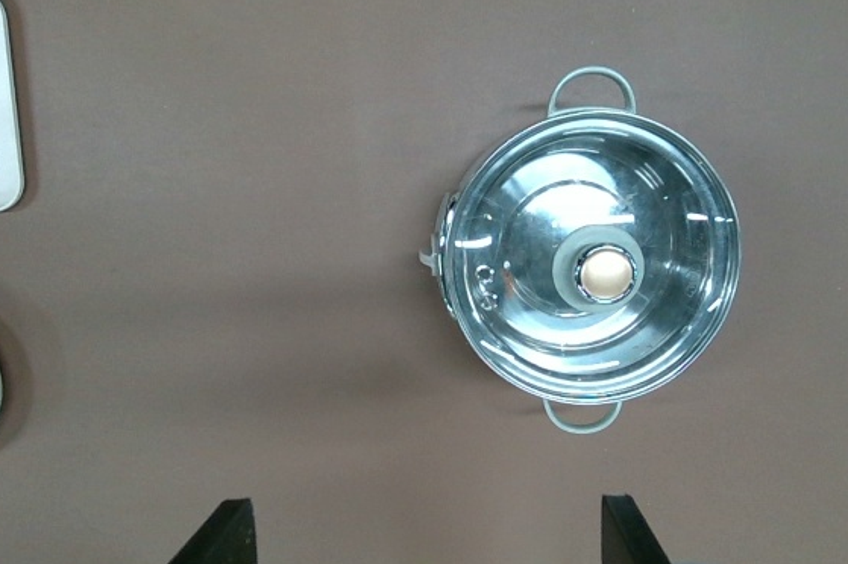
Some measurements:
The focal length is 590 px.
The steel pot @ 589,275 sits 29.3 centimetres from the gripper's fingertips.
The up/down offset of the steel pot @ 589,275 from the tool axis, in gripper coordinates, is 4.2 centimetres up.
